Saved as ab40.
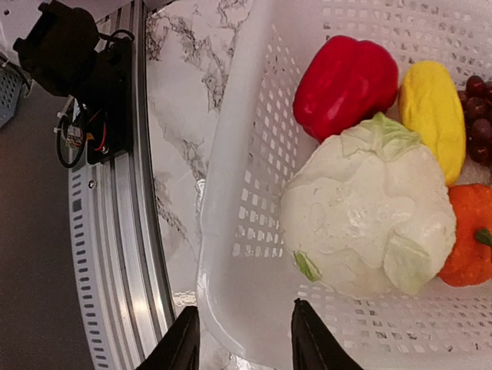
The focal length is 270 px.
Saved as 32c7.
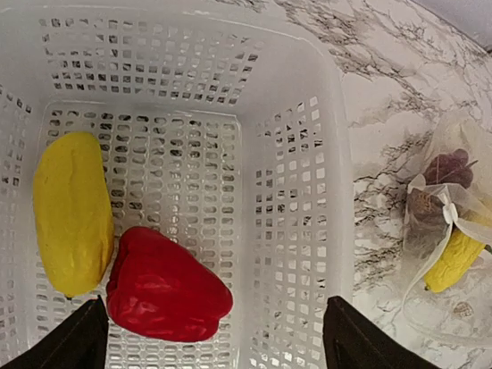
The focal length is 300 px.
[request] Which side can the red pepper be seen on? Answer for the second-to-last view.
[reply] Right
